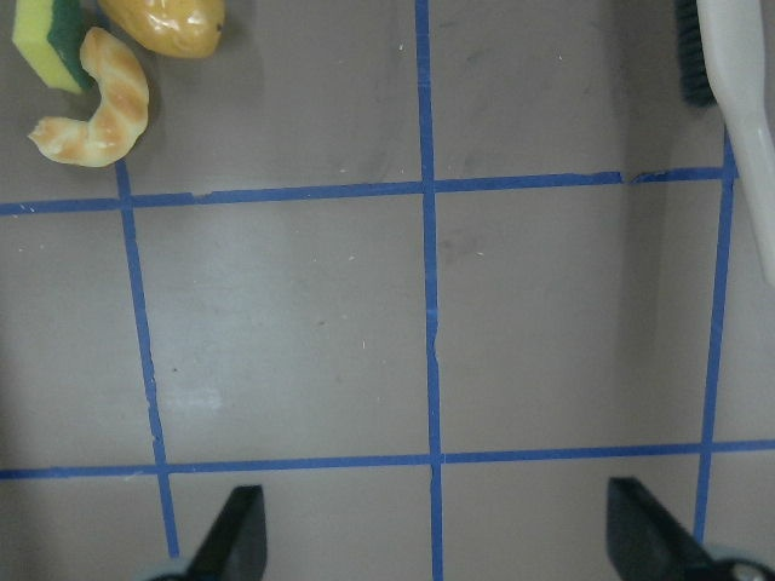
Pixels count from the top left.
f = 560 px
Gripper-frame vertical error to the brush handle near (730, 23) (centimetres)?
21.4 cm up.
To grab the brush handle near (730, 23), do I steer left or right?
Right.
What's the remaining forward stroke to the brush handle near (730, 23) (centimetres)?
23.8 cm.
